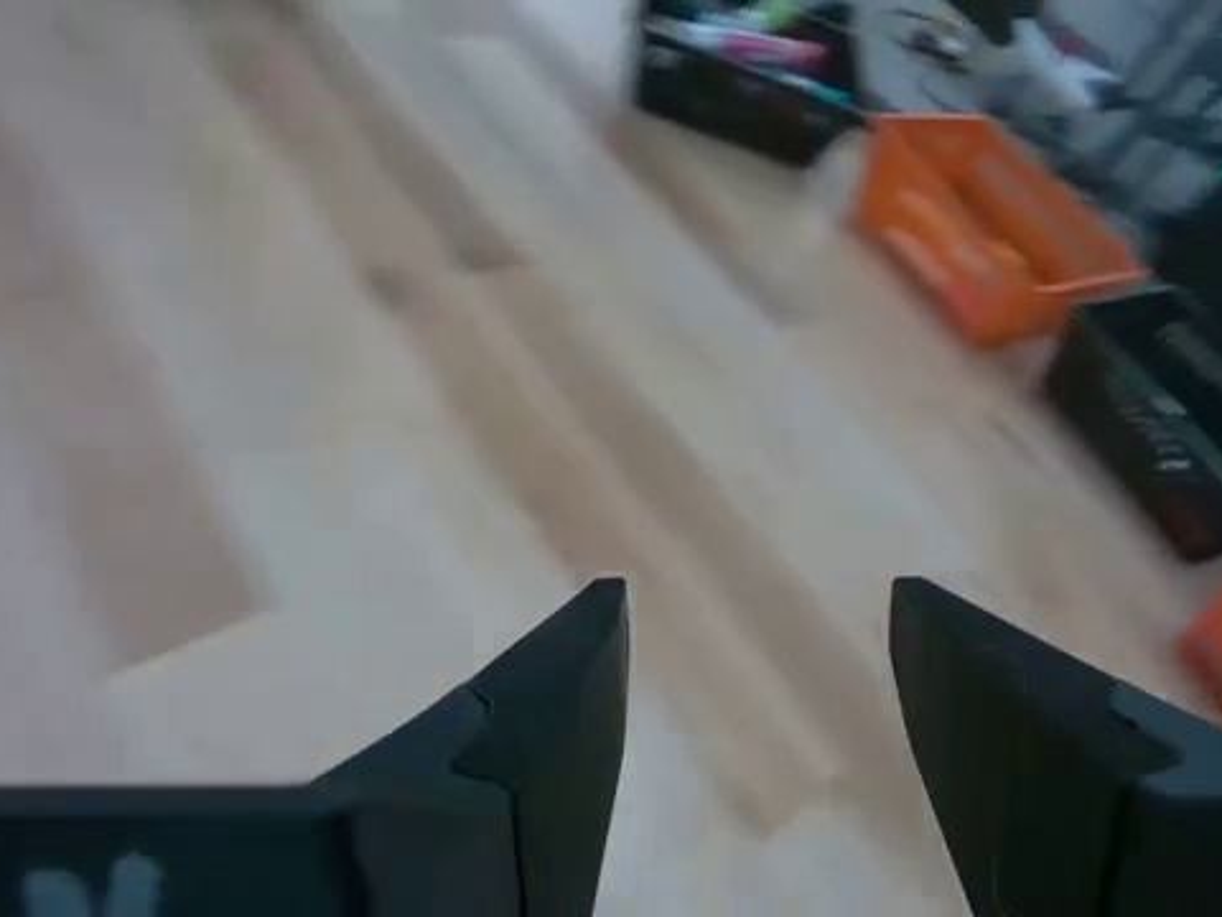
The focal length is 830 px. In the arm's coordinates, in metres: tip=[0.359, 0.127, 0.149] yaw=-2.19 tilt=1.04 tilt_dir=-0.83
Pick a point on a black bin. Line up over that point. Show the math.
Black bin: at (1172, 429)
Spot straight below the gripper: (523, 859)
Error right in the image ≈ 0.294 m
Error up in the image ≈ 0.207 m
Image right, in the arm's axes = (cos(yaw), sin(yaw)) = (cos(-2.19), sin(-2.19)) = (-0.580, -0.814)
Image up, in the arm's axes = (-sin(yaw), cos(yaw)) = (0.814, -0.580)
Move = error right × image right + error up × image up = 0.294 × (-0.580, -0.814) + 0.207 × (0.814, -0.580) = (-0.002, -0.359) m
Target = tip + move = (0.359, 0.127) + (-0.002, -0.359) = (0.357, -0.232) m
Length of the move = √((-0.002)² + (-0.359)²) = 0.359 m
Lined up already (within 0.02 m)? 0.359 ≥ 0.02, so no
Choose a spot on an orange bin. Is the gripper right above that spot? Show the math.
Orange bin: at (940, 205)
Spot straight below the gripper: (523, 859)
Error right in the image ≈ 0.189 m
Error up in the image ≈ 0.340 m
Image right, in the arm's axes = (cos(yaw), sin(yaw)) = (cos(-2.19), sin(-2.19)) = (-0.580, -0.814)
Image up, in the arm's axes = (-sin(yaw), cos(yaw)) = (0.814, -0.580)
Move = error right × image right + error up × image up = 0.189 × (-0.580, -0.814) + 0.340 × (0.814, -0.580) = (0.167, -0.351) m
Target = tip + move = (0.359, 0.127) + (0.167, -0.351) = (0.526, -0.224) m
Length of the move = √(0.167² + (-0.351)²) = 0.389 m
Lined up (within 0.02 m)? 0.389 ≥ 0.02, so no
